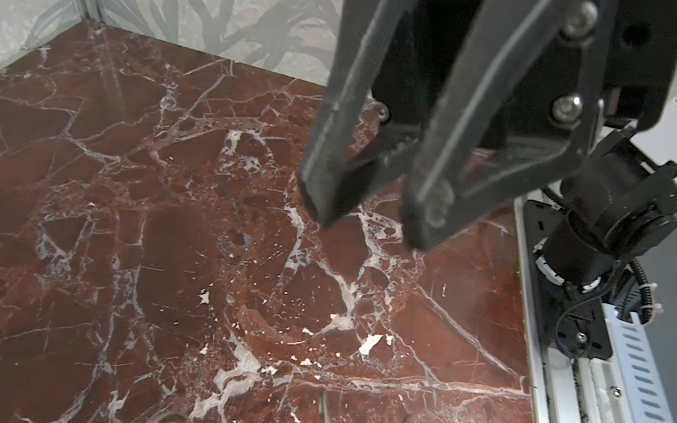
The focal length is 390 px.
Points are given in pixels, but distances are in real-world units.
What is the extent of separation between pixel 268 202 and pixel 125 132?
208mm

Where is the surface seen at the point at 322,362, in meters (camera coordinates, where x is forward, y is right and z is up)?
(0.336, -0.014, -0.125)

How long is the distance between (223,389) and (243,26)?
57.9 cm

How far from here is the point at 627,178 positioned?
1.092 ft

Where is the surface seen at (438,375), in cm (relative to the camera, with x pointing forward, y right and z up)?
(34.5, 8.9, -13.8)

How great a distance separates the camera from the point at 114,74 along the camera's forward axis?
22.97 inches

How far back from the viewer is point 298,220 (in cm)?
44.7

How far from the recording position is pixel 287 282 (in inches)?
15.30

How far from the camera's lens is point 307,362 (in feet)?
1.097

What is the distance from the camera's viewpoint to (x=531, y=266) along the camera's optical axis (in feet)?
1.457

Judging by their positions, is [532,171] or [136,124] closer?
[532,171]

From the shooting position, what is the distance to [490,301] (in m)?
0.411

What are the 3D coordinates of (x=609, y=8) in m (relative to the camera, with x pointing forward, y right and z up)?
(0.102, 0.066, 0.046)

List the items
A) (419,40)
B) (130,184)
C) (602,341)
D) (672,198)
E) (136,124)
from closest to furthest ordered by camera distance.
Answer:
(419,40)
(672,198)
(602,341)
(130,184)
(136,124)

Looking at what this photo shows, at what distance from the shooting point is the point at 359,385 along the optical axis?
327 millimetres

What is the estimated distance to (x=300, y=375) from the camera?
1.069ft

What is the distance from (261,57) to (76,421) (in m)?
0.598

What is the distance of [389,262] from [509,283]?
0.135 m

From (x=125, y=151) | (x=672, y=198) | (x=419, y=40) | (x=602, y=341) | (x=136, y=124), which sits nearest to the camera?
(x=419, y=40)

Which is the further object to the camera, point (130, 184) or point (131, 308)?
point (130, 184)

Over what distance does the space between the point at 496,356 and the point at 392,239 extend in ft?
0.509

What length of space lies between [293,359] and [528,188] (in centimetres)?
27.2

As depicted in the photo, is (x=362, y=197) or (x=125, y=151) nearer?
(x=362, y=197)
